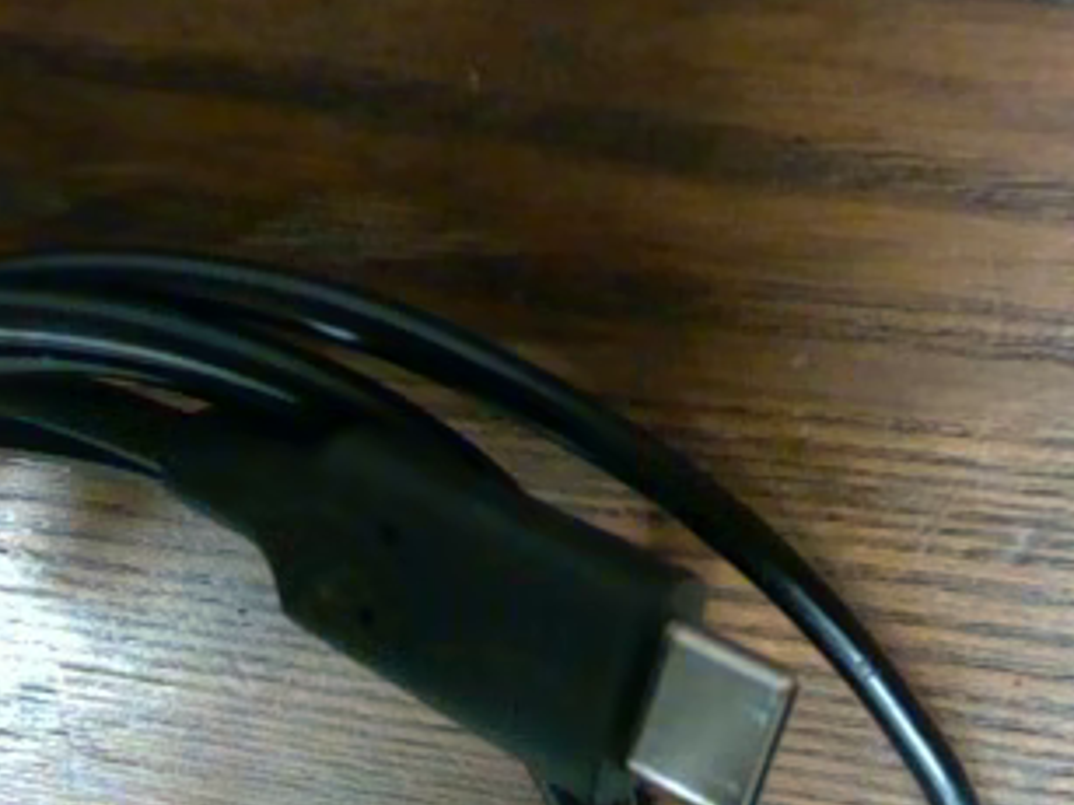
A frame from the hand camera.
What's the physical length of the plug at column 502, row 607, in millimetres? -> 47mm.
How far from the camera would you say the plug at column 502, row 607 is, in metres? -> 0.074m.
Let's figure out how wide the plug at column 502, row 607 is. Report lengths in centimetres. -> 1.6cm.
